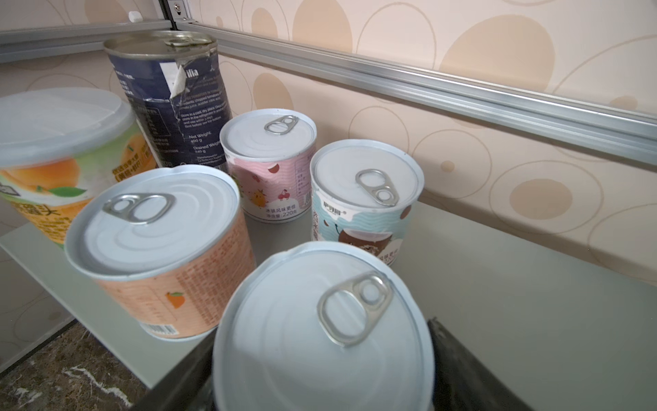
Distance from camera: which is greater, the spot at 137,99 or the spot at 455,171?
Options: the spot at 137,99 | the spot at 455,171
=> the spot at 455,171
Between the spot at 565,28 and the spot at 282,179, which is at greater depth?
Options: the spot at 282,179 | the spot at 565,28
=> the spot at 565,28
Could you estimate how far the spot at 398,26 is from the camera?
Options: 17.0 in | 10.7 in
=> 10.7 in
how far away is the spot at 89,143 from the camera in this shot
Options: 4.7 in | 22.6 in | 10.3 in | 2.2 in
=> 4.7 in
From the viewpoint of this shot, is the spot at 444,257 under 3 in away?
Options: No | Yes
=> No
